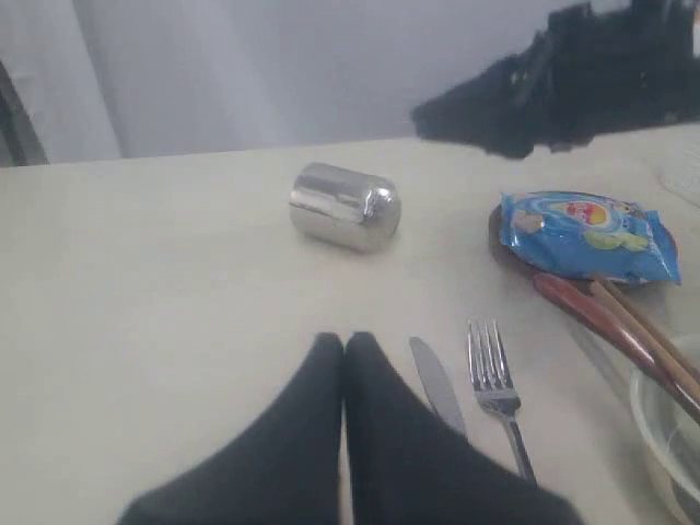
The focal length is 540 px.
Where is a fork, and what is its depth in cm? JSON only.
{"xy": [492, 382], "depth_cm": 34.7}
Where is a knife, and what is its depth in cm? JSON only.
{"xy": [435, 382], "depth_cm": 35.2}
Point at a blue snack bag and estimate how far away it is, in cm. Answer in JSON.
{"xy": [572, 235], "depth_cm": 38.7}
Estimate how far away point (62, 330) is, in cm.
41.3
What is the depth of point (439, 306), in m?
0.418
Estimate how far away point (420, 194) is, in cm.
57.7
